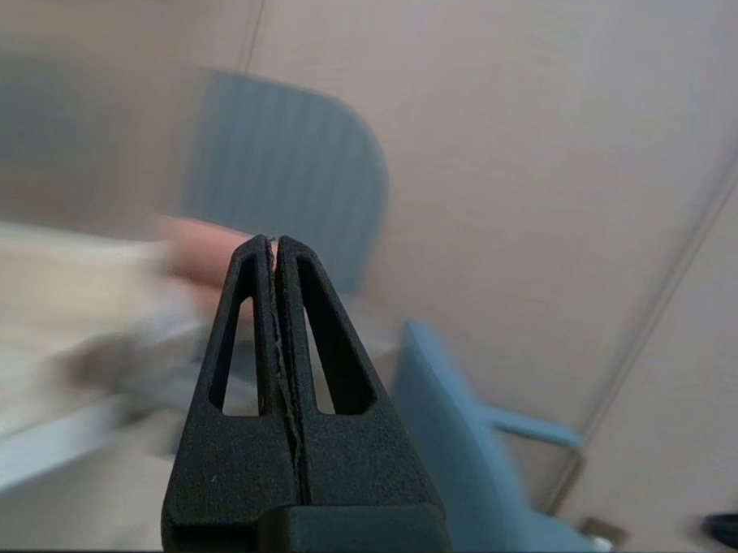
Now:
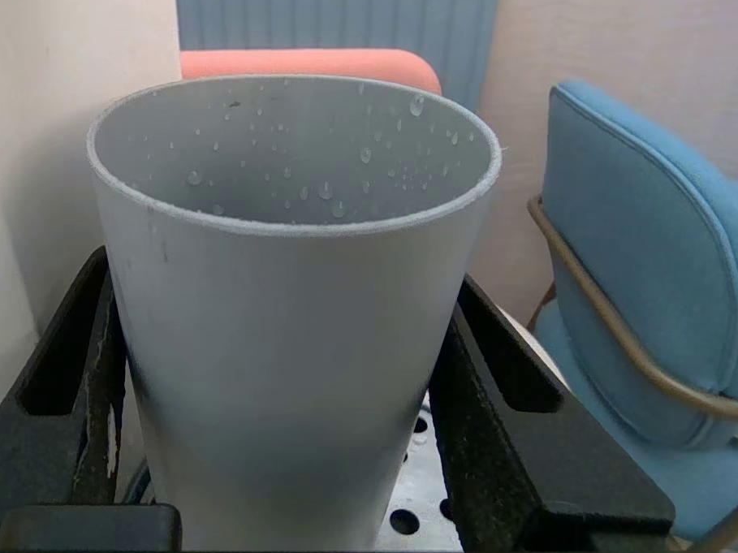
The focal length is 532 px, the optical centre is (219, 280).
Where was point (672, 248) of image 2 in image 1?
[462, 490]
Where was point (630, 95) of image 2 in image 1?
[451, 331]
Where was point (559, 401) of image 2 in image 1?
on the gripper
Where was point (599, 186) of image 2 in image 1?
[420, 416]
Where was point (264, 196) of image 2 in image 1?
out of view
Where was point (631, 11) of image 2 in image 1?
[456, 271]
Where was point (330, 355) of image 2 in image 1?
out of view
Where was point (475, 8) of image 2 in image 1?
[349, 236]
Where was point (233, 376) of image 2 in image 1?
out of view
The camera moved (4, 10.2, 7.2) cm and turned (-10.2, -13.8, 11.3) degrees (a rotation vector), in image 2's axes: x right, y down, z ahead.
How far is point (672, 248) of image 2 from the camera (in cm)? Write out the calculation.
Match in image 1: (462, 490)
Lens distortion: small
With the camera's turn undone = (462, 490) rotated by (10.2, 13.8, -11.3) degrees = (655, 342)
Disparity in y = 342 - 248 = 94 px
Pixels from centre = 342 - 280 = 62 px
Depth = (focal length × move down - pixels from centre × move ahead) / disparity = (532 × 10.2 - 62 × 7.2) / 94 = (5426.4 - 446.4) / 94 = 4980 / 94 = 53.0 cm
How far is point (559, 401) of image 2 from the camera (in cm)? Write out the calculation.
Match in image 1: it moves with the camera, so can't triangulate
Depth by eye ≈ 8.7 cm
